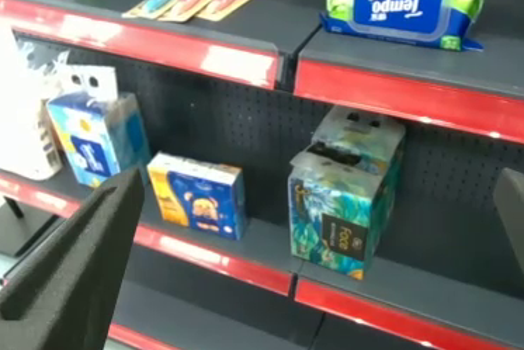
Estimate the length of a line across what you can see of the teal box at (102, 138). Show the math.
Physical span ≈ 14.7 cm
Edge pixels: (64, 148), (144, 128)
Span in the image = √((144 - 64)² + (148 - 128)²) = 82 px
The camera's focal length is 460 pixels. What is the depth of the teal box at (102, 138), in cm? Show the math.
Distance = focal length · physical span / span in the image = 460 · 14.7 / 82 = 82.5 cm
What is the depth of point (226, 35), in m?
0.523
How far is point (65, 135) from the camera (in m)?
0.810
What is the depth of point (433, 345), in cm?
70.4
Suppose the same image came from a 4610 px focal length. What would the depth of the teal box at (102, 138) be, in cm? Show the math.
Distance = focal length · physical span / span in the image = 4610 · 14.7 / 82 = 826.4 cm
